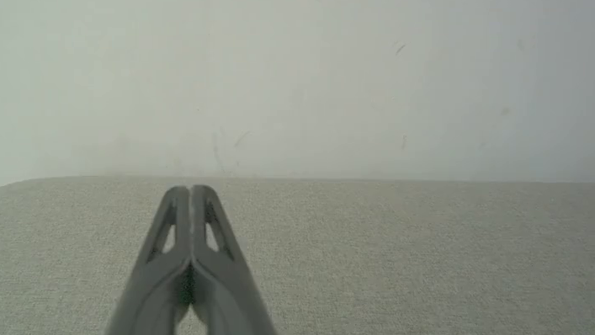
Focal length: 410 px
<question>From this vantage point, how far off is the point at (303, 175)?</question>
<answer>65.1 centimeters</answer>
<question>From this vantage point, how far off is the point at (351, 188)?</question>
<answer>43.7 centimeters</answer>
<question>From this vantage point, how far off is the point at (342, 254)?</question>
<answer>34.2 centimeters</answer>
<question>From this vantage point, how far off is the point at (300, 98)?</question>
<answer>58.4 centimeters</answer>
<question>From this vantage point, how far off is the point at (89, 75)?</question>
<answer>52.7 centimeters</answer>
